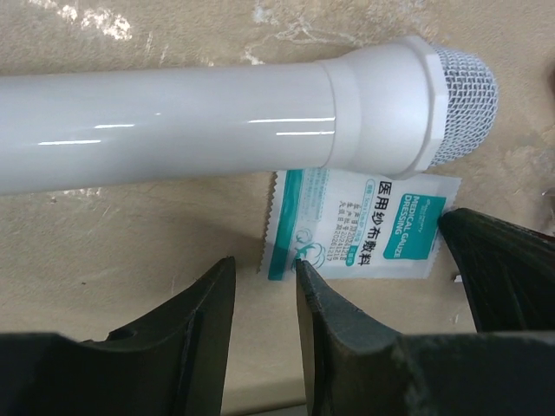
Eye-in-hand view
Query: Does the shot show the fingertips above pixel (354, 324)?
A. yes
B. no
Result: A
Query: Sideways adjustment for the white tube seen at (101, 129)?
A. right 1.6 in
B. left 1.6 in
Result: B
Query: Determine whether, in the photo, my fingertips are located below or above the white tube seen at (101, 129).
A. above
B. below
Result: B
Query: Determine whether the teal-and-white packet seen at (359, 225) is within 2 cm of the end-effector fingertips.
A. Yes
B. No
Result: B
